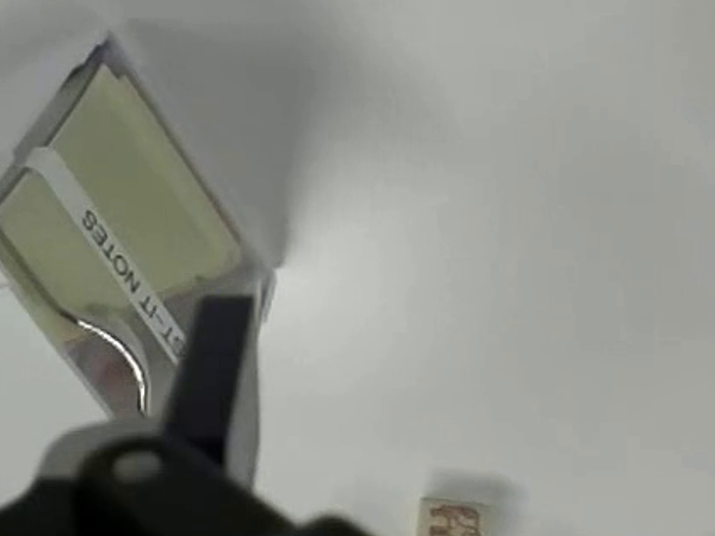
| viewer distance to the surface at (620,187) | 0.426 m. |
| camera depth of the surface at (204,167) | 0.437 m. |
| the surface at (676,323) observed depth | 0.454 m. |
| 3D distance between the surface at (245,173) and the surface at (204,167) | 0.014 m. |
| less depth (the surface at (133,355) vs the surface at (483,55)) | The surface at (133,355). |
